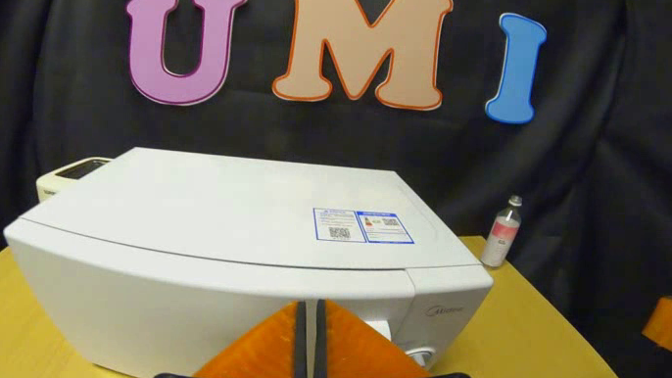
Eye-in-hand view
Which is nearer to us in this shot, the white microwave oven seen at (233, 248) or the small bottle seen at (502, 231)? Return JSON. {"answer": "white microwave oven"}
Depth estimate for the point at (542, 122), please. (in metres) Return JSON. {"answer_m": 0.62}
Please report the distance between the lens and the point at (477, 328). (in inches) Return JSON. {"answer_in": 17}
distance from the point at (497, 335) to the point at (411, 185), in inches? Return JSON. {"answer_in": 16}
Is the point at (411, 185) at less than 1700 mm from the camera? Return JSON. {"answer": true}
